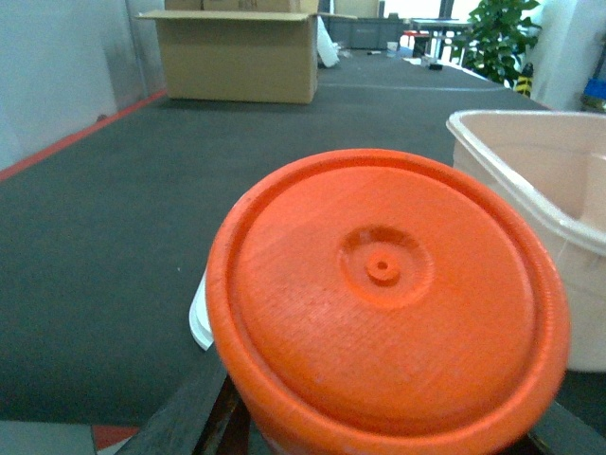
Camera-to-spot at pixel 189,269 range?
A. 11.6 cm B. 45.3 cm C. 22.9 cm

B

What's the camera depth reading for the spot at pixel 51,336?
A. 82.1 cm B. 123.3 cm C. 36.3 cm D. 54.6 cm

C

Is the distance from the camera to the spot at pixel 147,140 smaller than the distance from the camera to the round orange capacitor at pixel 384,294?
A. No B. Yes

A

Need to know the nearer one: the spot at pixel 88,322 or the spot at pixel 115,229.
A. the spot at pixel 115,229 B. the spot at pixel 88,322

B

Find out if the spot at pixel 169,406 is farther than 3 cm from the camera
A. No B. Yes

B

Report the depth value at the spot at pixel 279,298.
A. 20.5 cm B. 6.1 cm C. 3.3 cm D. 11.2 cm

B

